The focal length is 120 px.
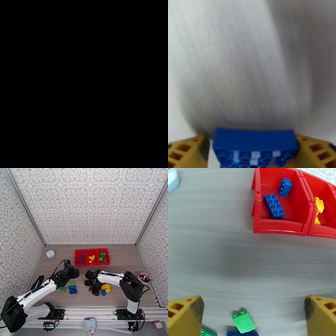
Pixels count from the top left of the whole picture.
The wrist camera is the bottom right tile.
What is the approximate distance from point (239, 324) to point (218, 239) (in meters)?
0.177

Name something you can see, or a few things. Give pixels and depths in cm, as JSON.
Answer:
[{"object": "worktop", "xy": [204, 251], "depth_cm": 22.5}, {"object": "green lego", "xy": [243, 321], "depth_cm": 18.3}]

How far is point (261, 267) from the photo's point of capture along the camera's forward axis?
9.15 inches

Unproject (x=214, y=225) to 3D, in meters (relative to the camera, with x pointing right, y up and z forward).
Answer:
(-0.084, 0.058, 0.243)

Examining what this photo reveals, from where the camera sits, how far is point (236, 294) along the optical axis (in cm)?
21.1

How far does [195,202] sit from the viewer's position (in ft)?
0.835

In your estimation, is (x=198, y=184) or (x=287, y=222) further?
(x=198, y=184)

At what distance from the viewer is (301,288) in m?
0.230

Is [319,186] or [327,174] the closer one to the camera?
[319,186]

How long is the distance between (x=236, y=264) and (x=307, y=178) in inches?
11.92

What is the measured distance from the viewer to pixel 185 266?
0.688 feet

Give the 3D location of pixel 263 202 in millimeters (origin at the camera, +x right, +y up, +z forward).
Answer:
(29, 124, 275)

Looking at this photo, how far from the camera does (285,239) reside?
0.842ft

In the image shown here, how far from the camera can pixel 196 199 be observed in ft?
0.843

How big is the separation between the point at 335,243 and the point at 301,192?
18.5 cm

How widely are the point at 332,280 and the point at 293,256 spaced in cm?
14.0

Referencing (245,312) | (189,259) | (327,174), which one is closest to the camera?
(245,312)

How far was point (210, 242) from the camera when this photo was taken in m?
0.232
